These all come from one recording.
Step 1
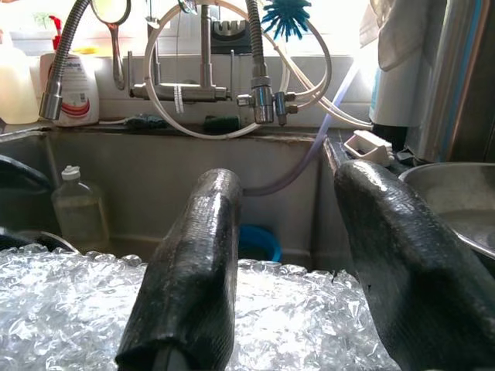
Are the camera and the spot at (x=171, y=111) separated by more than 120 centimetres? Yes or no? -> no
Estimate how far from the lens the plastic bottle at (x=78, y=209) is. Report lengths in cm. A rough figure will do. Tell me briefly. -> Roughly 55 centimetres.
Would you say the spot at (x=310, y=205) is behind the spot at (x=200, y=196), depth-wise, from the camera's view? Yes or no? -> yes
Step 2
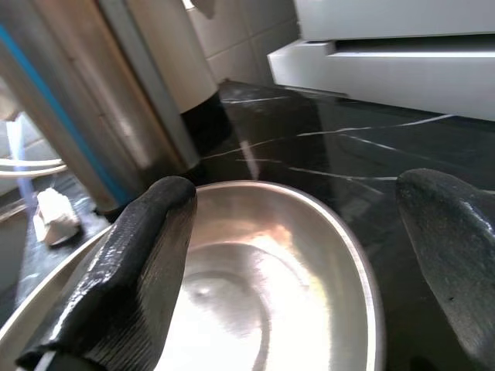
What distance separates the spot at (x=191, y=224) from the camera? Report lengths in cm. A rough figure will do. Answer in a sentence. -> I'd say 10 centimetres.
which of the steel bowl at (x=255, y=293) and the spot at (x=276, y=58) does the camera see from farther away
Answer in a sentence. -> The spot at (x=276, y=58) lies farther out.
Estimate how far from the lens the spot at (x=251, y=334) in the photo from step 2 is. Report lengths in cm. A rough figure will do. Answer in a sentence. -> It's about 15 centimetres away.
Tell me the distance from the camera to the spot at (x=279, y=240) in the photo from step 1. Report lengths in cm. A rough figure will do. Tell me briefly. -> Depth: 56 centimetres.
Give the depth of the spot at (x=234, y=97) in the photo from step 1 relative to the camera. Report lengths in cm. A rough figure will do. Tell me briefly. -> Looks like 53 centimetres.
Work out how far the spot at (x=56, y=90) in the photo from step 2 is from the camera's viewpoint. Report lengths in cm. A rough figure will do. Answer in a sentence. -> The depth is 22 centimetres.
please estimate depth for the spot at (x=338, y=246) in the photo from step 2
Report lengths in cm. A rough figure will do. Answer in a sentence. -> The depth is 13 centimetres.
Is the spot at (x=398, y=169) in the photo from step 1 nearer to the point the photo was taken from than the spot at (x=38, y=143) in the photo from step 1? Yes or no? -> yes
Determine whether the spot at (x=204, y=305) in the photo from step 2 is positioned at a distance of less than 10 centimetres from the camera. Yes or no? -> no
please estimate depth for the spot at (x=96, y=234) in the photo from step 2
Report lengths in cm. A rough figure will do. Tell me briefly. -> 26 centimetres.
